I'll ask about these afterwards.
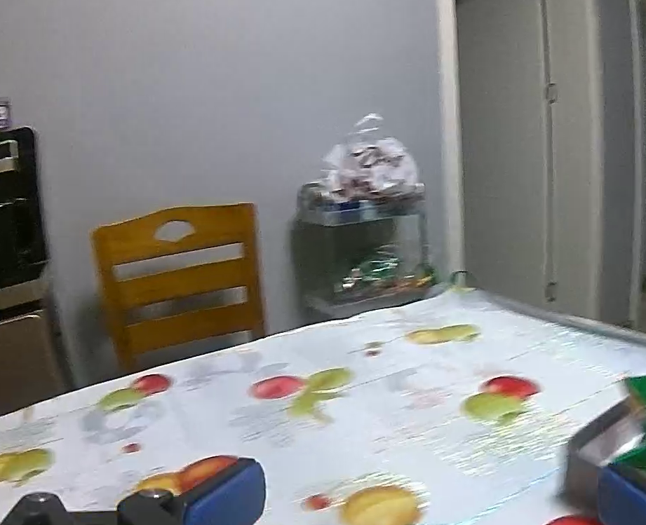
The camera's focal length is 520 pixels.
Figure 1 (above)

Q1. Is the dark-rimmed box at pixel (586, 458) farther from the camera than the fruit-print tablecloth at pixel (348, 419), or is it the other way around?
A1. The fruit-print tablecloth.

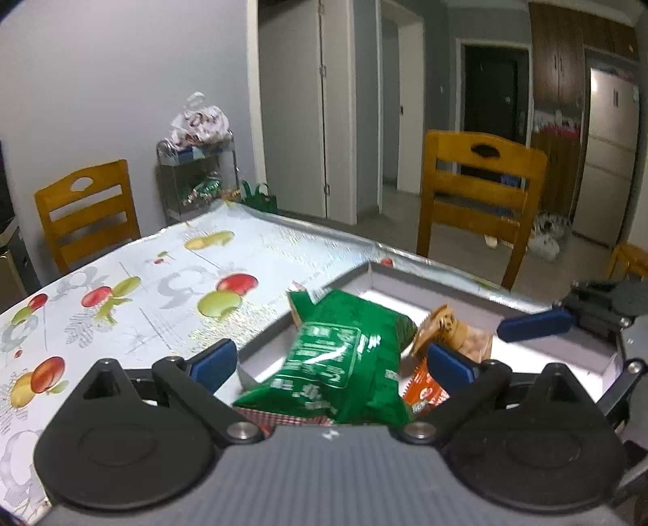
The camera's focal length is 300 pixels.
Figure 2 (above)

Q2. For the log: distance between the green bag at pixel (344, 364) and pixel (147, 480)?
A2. About 0.13 m.

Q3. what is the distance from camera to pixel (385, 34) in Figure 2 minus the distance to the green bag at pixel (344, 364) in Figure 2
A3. About 2.21 m.

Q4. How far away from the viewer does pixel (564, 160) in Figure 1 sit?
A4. About 2.32 m.

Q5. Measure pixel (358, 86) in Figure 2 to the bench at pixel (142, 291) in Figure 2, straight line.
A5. About 2.27 m.

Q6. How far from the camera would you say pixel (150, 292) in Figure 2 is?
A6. About 0.36 m.

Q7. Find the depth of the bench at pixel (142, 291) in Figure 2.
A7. About 0.36 m.

